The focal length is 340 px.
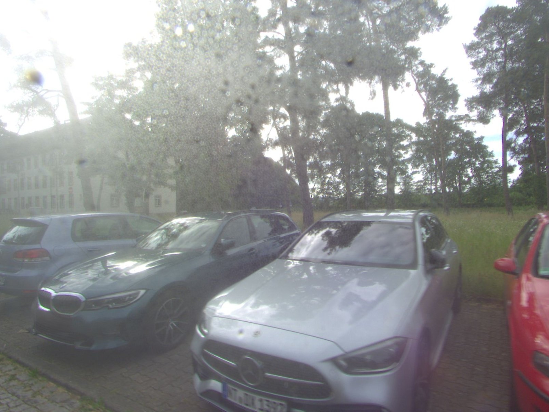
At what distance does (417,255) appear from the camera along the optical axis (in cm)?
313

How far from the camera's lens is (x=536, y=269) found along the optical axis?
2706mm

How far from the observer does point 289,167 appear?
1014cm

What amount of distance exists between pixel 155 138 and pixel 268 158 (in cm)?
1778

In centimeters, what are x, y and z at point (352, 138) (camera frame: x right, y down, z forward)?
(287, -237, 1229)

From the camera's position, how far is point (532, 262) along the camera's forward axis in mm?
2811

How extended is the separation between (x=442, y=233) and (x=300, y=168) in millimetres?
8239

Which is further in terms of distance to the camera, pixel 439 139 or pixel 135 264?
pixel 439 139

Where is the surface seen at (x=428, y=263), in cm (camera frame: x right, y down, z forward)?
(145, 52, 310)

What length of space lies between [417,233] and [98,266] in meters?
3.59

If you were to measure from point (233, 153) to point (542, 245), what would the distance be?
21554 mm

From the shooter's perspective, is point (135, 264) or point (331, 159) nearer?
point (135, 264)

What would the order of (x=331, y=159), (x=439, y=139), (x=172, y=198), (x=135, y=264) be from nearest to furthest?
(x=135, y=264), (x=439, y=139), (x=331, y=159), (x=172, y=198)

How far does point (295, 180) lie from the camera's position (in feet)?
38.7

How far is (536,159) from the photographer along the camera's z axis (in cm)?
3985

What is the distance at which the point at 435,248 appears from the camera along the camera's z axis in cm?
366

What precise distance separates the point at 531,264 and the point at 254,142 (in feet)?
70.4

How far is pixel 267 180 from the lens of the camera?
1002cm

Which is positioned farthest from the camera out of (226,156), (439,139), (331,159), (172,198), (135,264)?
(172,198)

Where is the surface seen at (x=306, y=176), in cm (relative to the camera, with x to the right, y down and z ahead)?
(113, -101, 1195)

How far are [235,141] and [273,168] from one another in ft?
49.9

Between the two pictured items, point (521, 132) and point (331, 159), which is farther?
point (331, 159)

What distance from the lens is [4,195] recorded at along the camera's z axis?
72.3m
